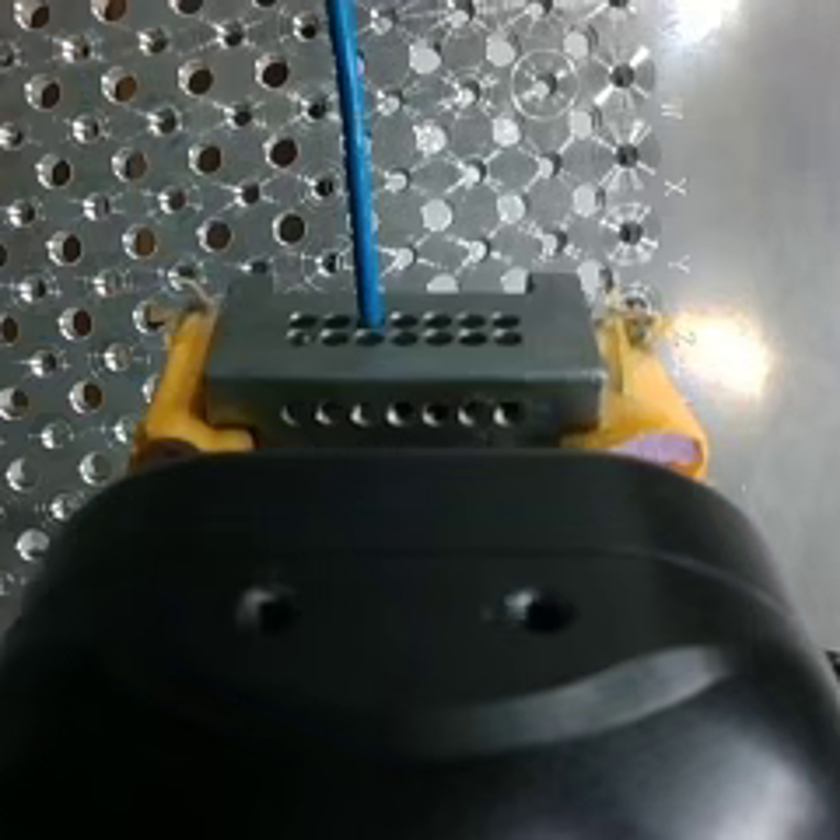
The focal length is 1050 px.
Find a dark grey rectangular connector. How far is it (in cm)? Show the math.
Position in the image: (477, 376)
Endpoints: (207, 368), (598, 359)
Size in pixels = √((598 − 207)² + (368 − 359)²) = 391 px
Actual size ≈ 4.6 cm
Distance from the camera = focal length × actual size / size in pixels = 1050 × 4.6 / 391 = 12.4 cm
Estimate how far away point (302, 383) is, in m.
0.121
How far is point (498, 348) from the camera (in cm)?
12.5
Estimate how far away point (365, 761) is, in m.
0.067
